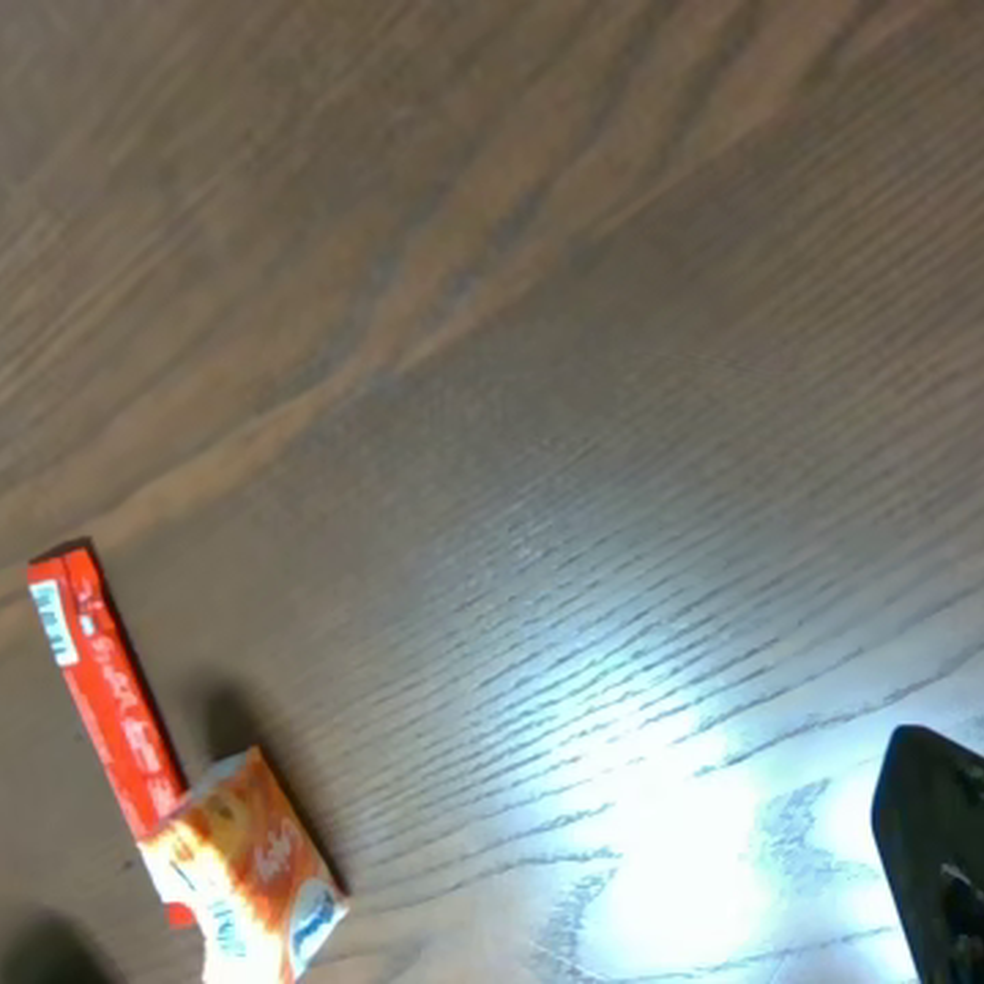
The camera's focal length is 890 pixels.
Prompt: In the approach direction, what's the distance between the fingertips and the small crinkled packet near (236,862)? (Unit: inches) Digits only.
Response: 5.7

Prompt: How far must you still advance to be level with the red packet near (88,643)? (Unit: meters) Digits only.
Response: 0.210

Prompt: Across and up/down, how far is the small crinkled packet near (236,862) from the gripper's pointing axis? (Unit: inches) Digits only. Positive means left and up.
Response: (+2.4, -6.5)

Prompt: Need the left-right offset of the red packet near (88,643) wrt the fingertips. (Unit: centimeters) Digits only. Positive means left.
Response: +12.5

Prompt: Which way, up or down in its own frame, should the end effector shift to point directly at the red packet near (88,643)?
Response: down

